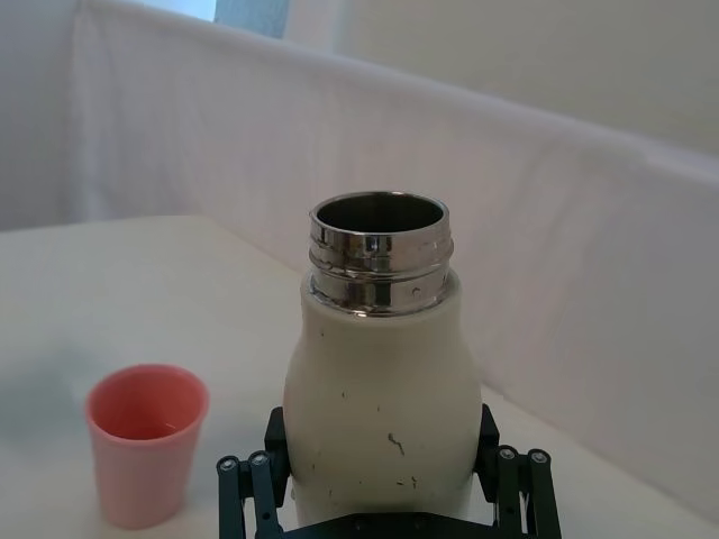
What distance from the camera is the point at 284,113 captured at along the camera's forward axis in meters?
0.593

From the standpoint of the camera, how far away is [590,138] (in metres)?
0.396

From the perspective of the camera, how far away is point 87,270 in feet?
1.718

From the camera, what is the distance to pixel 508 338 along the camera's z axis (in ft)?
1.585

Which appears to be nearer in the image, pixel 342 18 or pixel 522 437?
pixel 522 437

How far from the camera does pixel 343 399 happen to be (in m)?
0.127

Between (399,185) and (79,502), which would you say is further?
(399,185)

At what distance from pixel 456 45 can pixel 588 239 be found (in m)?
0.304

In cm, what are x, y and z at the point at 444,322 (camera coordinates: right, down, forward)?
(2.3, 1.3, 12.5)

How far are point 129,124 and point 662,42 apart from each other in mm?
813

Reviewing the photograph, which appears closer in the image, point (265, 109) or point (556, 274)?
point (556, 274)

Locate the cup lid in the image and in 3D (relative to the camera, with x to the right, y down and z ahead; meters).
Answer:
[147,456], at (-0.118, 0.099, 0.240)

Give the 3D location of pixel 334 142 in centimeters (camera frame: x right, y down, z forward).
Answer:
(-3.6, -17.0, 55.7)

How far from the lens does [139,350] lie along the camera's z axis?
42.0 centimetres

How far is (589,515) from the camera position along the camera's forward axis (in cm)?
38.0

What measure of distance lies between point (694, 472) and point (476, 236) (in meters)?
0.298

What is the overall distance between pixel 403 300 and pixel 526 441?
0.398 m

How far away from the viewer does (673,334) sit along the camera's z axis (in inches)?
15.26
